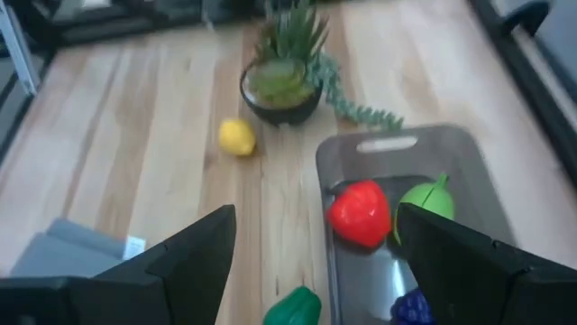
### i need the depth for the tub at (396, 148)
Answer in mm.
290 mm.

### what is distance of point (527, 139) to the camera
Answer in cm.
32.7 cm.

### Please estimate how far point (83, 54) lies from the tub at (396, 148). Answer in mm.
574 mm.

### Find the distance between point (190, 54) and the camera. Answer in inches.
19.2 in.

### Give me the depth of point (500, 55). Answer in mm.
387 mm.

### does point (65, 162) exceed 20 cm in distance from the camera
Yep.

